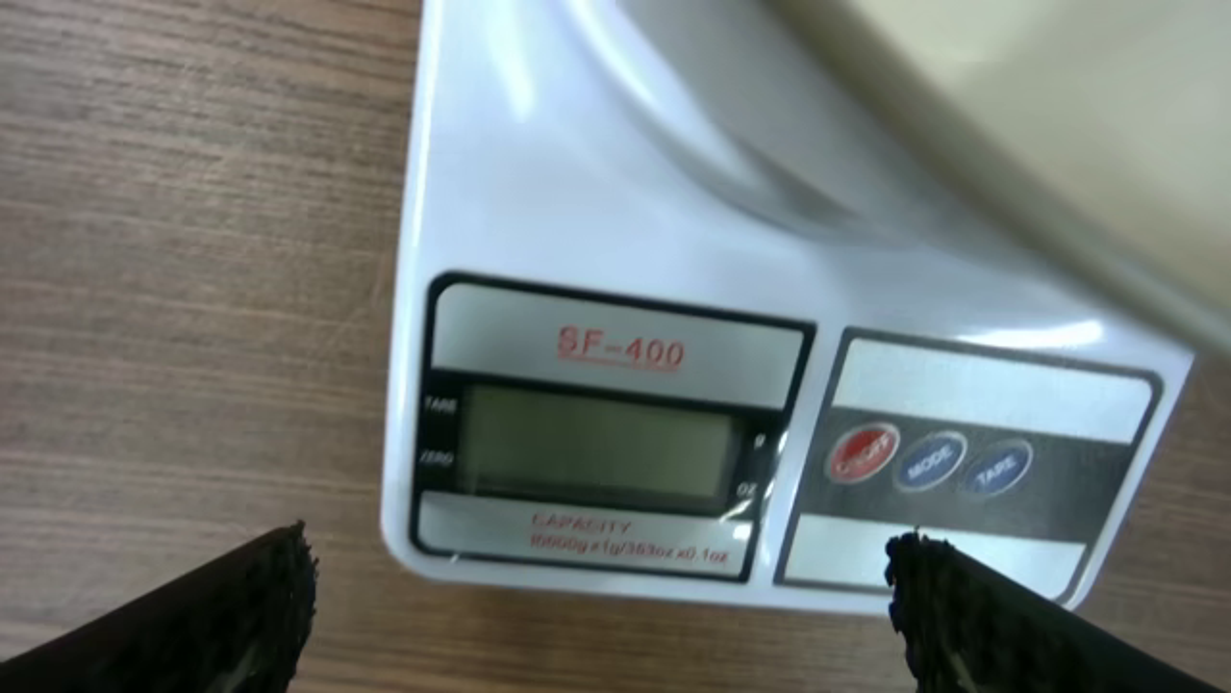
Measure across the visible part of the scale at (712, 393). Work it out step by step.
True size: about 14.9 cm
Opposite edges: (398, 282), (1186, 349)
Size in the image = sqrt((1186 - 398)^2 + (349 - 282)^2) = 791 px
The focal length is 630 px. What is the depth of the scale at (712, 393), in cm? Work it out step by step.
Depth = focal length * true size / size in the image = 630 * 14.9 / 791 = 11.9 cm
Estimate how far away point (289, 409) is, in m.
0.128
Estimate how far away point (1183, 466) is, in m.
0.152
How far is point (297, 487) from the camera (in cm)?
13.1
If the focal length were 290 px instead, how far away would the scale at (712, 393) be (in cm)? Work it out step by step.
Depth = focal length * true size / size in the image = 290 * 14.9 / 791 = 5.5 cm
